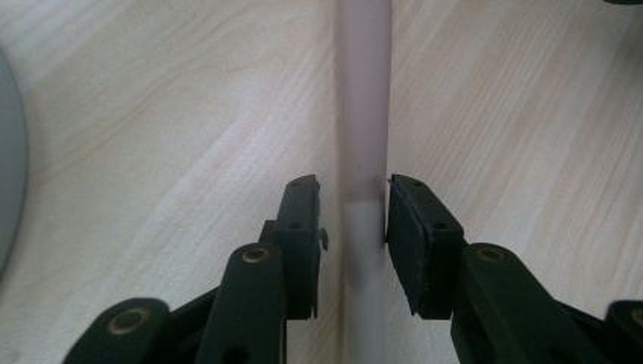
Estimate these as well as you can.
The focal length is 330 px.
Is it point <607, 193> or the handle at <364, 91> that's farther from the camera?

point <607, 193>

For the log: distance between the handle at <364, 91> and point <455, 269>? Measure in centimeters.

6.3

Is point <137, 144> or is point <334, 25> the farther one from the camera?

point <334, 25>

